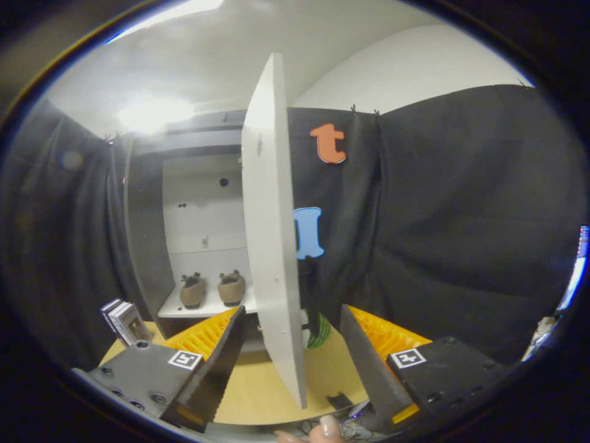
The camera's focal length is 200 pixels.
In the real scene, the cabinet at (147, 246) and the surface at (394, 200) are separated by 1.102 metres, point to point.
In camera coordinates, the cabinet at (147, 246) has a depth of 0.515 metres.
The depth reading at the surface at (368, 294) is 1.107 metres.
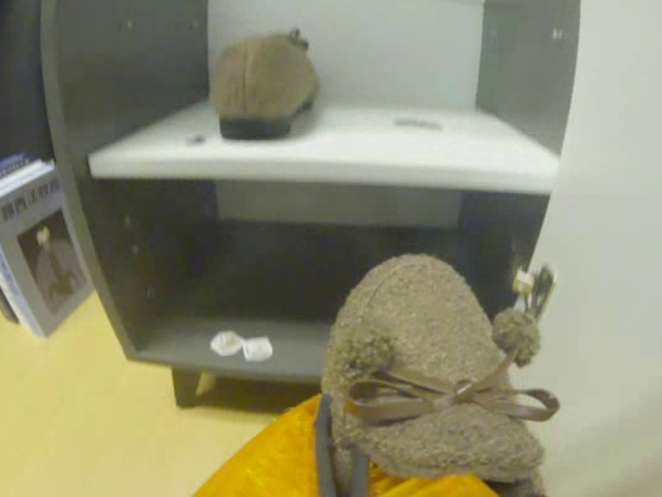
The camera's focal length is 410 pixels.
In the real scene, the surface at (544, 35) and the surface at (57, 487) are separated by 0.681 metres, point to point.
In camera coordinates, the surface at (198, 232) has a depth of 0.483 metres.
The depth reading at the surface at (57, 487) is 0.291 metres.
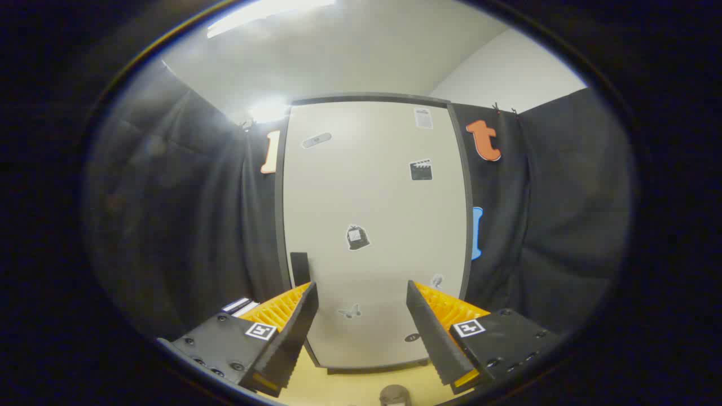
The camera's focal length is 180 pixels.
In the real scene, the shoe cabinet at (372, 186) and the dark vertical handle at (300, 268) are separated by 0.201 metres, point to point.
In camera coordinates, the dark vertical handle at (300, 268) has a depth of 0.284 metres.
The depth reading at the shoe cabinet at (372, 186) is 0.306 metres.
